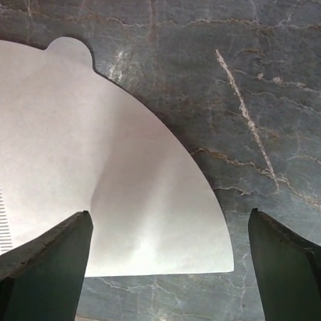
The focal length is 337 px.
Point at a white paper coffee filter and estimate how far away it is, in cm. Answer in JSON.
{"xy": [87, 153], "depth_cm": 15.0}
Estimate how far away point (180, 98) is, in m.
0.14
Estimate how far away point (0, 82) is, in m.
0.14
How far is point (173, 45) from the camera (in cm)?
13.3
